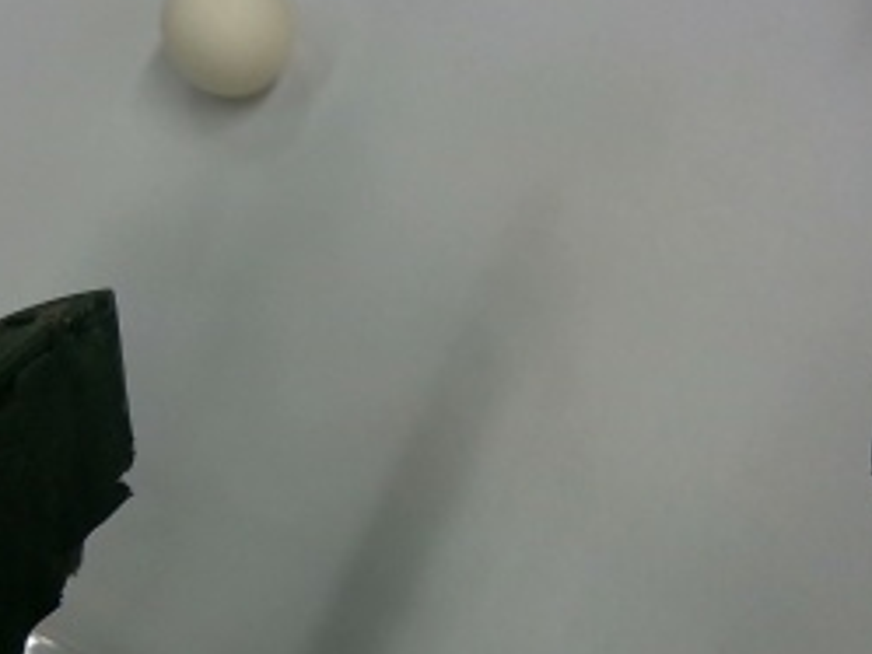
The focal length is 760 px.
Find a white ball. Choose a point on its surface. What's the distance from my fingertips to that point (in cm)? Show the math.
Where the fingertips would meet: pixel (495, 344), depth ≈ 11.4 cm
White ball: pixel (225, 12), depth ≈ 22.0 cm
Ahead = object depth - fingertip depth = 22.0 - 11.4 = 10.6 cm
Right of the fingertips ≈ -6.9 cm
Down from the fingertips ≈ -8.9 cm
Total distance = √(ahead² + right² + down²) = √(10.6² + (-6.9)² + (-8.9)²) = 15.5 cm
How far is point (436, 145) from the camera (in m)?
0.248
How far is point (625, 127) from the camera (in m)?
0.250
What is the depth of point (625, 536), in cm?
21.7
